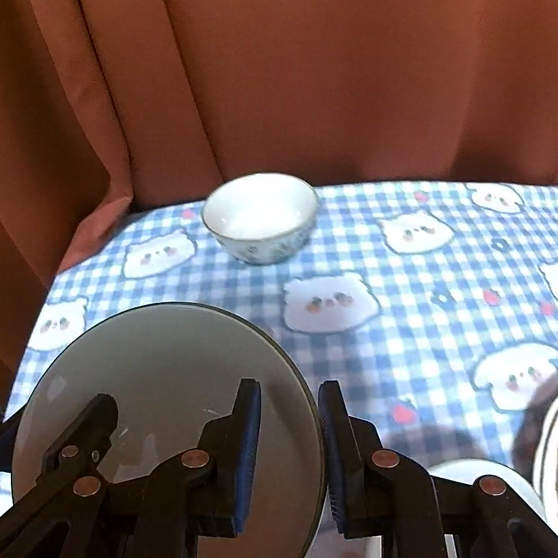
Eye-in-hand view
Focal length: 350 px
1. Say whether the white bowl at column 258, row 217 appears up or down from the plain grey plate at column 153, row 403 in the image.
Up.
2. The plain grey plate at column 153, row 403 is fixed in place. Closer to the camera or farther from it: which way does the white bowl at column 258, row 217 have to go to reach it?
Closer.
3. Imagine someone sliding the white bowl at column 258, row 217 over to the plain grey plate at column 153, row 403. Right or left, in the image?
Left.
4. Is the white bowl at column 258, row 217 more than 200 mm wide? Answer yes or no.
No.
